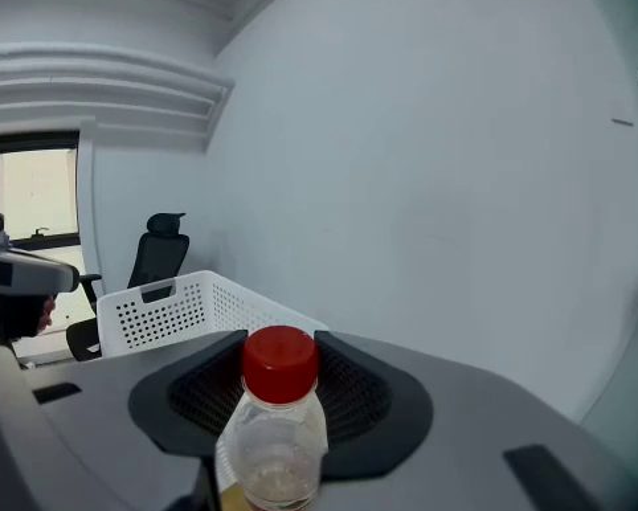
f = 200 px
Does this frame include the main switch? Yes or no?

No

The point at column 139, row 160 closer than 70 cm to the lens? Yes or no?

No

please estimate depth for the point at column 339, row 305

88.6 cm

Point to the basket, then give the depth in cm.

column 193, row 302, 41.9 cm

